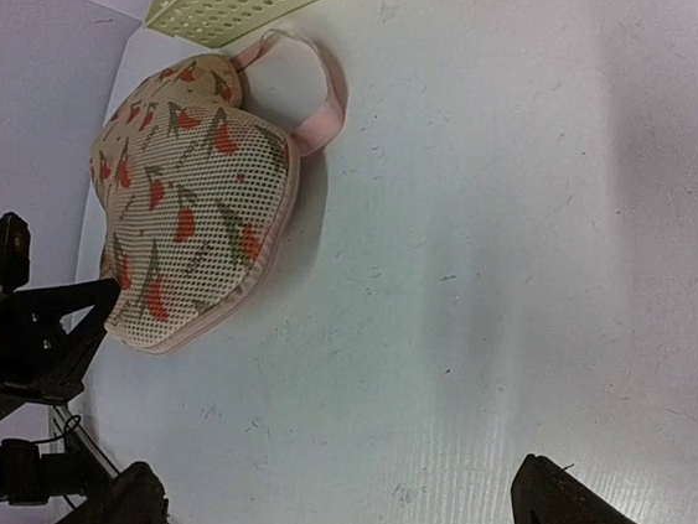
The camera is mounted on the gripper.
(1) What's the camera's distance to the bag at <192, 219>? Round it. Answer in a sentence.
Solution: I'd estimate 10 inches.
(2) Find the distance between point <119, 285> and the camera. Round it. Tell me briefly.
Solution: Somewhere near 10 inches.
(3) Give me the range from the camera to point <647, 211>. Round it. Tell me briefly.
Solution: Estimated at 6 inches.
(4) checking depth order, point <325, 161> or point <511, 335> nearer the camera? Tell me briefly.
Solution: Point <511, 335>.
